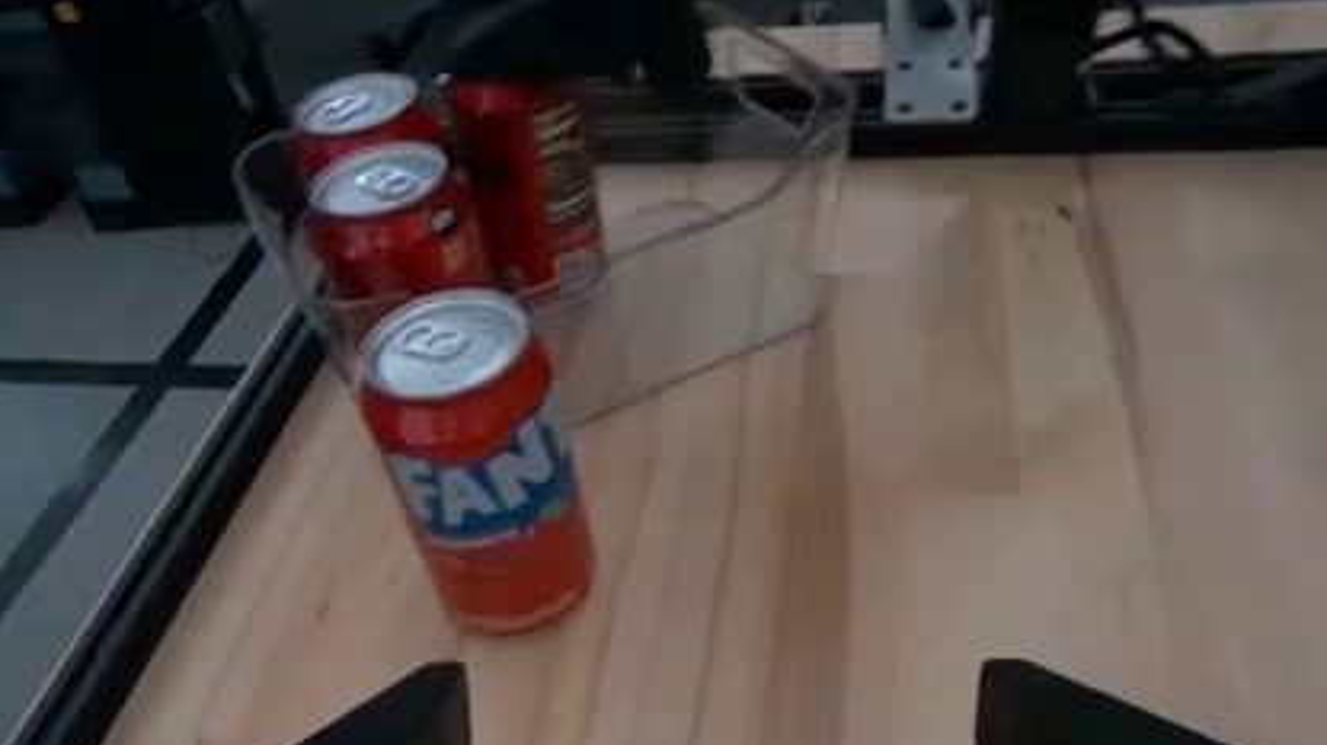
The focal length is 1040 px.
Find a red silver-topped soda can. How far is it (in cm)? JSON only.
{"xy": [394, 222], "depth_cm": 39.0}
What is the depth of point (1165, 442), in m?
0.426
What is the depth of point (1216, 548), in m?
0.388
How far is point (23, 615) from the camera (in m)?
1.679
